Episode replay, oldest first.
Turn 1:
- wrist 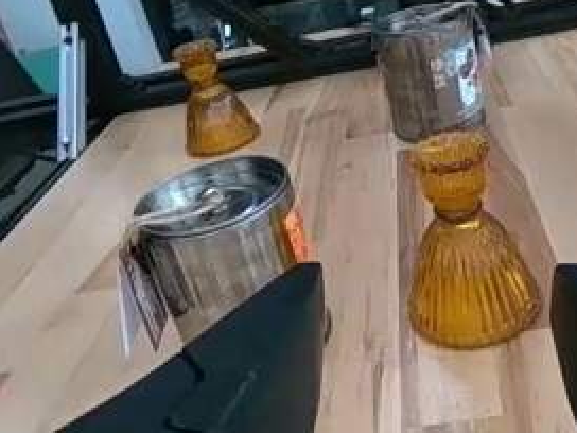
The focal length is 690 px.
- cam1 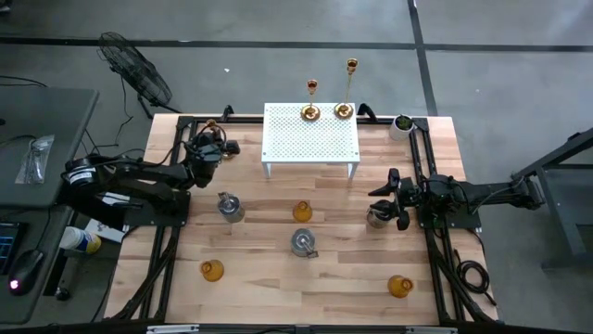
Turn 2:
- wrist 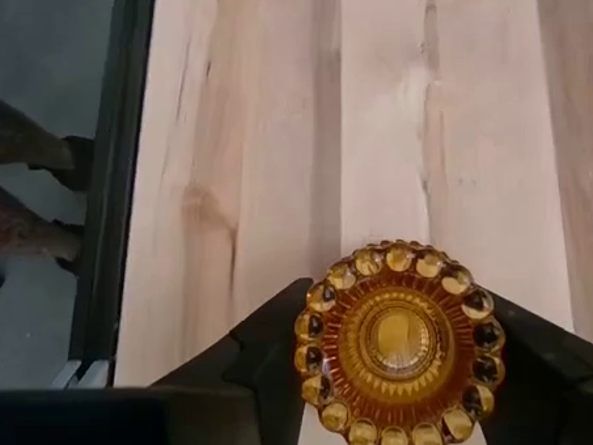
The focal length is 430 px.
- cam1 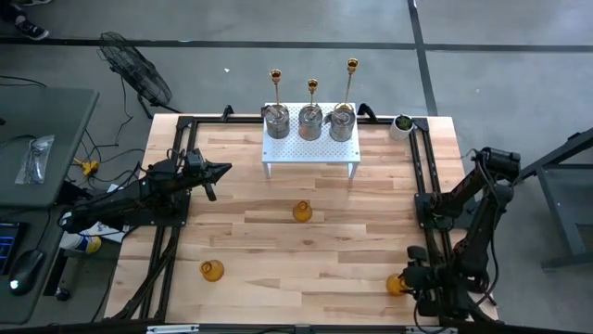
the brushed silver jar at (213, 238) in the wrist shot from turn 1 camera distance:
32 centimetres
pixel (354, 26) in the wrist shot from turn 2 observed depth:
20 centimetres
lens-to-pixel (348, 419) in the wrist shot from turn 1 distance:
31 centimetres
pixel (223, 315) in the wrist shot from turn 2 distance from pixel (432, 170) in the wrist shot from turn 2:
11 centimetres
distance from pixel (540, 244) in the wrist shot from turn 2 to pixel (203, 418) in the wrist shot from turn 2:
16 centimetres
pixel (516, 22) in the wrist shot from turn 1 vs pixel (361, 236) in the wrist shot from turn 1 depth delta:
26 centimetres
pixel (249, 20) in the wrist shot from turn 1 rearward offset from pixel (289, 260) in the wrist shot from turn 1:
41 centimetres
